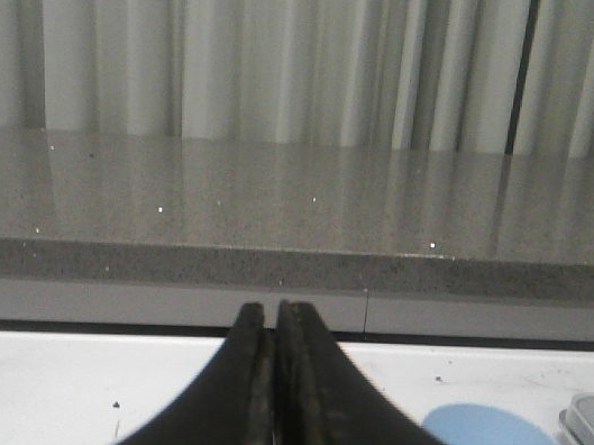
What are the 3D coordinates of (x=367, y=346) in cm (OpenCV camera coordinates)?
(7.1, 12.4, 55.7)

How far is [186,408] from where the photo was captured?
0.078 meters

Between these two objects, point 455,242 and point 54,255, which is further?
point 455,242

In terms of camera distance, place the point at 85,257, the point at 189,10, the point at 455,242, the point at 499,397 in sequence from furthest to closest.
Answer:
the point at 189,10 > the point at 455,242 > the point at 85,257 > the point at 499,397

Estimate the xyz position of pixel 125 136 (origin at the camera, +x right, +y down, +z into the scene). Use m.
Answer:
(-0.339, -0.170, 1.079)

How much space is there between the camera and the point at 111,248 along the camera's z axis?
0.519m

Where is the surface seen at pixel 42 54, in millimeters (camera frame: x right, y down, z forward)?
(-471, -310, 1008)

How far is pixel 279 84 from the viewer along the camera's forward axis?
1.002 meters

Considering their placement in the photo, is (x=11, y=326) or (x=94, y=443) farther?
(x=11, y=326)

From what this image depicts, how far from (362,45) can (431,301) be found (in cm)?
55.8

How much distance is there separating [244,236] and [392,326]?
0.177 metres

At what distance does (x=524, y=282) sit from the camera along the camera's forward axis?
21.48 inches

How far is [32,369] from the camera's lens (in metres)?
0.477

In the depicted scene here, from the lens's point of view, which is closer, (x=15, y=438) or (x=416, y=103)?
(x=15, y=438)

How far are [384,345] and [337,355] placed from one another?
1.584 ft

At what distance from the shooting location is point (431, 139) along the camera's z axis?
3.424 feet

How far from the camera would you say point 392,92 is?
3.311 ft

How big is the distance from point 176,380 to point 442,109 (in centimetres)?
74.6

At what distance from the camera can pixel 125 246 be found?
1.702ft

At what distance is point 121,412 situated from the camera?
42.8cm

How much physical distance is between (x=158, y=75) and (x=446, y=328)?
714mm

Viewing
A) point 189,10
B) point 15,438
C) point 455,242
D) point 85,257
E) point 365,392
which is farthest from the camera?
point 189,10

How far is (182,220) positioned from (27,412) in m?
0.240
